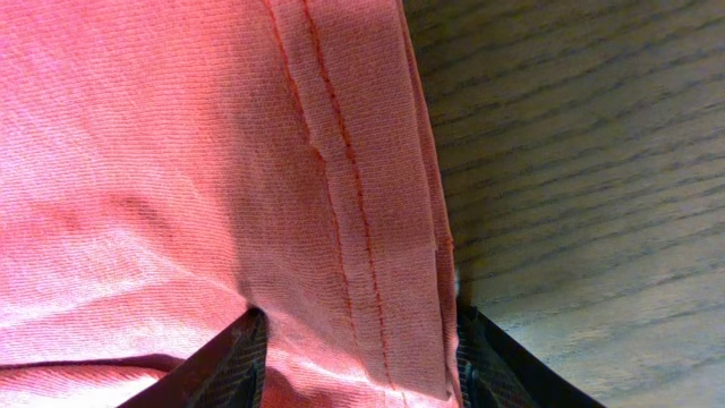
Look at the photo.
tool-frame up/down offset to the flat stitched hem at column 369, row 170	up: 43 millimetres
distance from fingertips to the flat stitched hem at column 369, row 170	44 millimetres
